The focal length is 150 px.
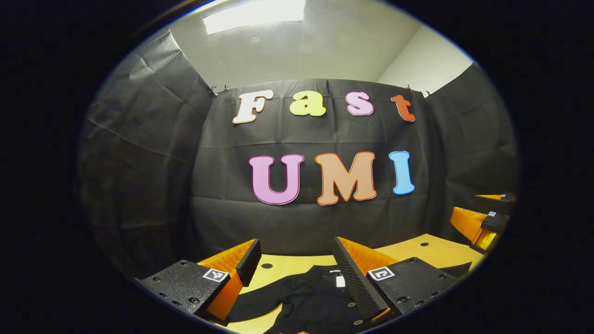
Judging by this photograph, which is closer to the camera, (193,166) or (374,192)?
(374,192)

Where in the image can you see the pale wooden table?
(431, 248)

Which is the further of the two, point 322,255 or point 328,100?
point 328,100

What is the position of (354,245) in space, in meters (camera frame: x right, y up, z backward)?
(0.053, -0.080, -0.111)

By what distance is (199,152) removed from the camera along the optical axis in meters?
0.813

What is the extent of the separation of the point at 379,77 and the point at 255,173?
2577 mm

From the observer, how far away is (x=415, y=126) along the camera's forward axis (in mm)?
743

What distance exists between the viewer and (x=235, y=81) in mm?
1914

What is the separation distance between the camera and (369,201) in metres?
0.672

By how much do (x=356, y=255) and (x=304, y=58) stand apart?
7.831ft

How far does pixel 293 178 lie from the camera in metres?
0.738

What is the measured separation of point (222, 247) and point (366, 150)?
1030mm

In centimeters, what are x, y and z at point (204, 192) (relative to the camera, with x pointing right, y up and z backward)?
(-54.9, -15.8, -74.0)

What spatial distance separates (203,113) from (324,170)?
95.0 centimetres

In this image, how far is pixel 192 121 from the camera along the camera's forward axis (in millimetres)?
717

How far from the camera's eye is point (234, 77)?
71.07 inches

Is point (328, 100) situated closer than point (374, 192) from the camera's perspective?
No

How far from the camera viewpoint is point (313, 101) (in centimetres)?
84.3
